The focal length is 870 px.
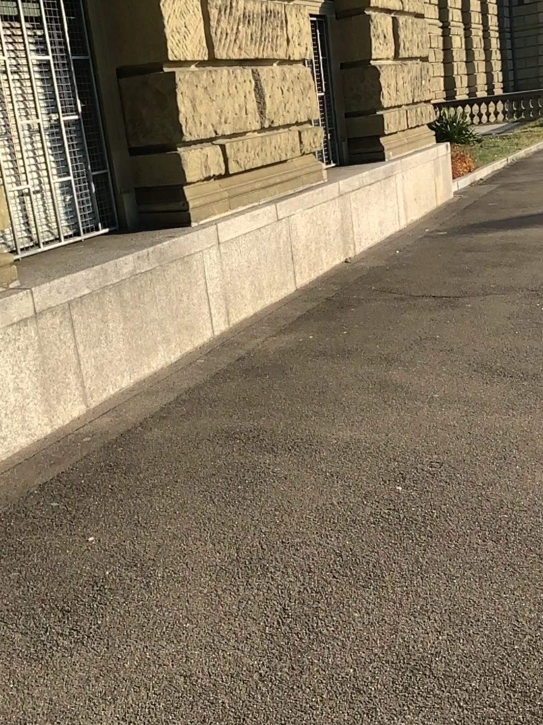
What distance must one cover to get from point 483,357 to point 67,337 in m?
2.19

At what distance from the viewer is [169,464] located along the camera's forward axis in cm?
376

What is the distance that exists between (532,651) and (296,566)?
31.6 inches

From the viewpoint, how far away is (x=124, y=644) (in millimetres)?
2554

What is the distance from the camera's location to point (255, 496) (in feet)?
11.1

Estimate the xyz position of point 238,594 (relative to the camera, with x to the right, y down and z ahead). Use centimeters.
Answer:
(-10, 71, 274)

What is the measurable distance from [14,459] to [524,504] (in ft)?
7.13

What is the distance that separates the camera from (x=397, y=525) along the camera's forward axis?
3.07 metres

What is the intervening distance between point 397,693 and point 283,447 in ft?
5.45

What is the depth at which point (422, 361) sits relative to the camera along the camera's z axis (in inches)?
188

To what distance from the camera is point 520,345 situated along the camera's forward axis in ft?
15.8

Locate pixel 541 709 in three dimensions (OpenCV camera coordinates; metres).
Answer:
(0.65, 0.83, 2.17)

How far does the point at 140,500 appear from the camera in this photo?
343 centimetres

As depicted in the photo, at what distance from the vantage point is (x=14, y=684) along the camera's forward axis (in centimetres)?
243

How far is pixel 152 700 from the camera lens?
7.59 ft

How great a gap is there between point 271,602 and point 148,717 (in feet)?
1.81

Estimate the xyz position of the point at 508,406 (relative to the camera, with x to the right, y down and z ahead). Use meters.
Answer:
(1.08, 0.20, 4.01)

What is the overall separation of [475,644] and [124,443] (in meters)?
2.04
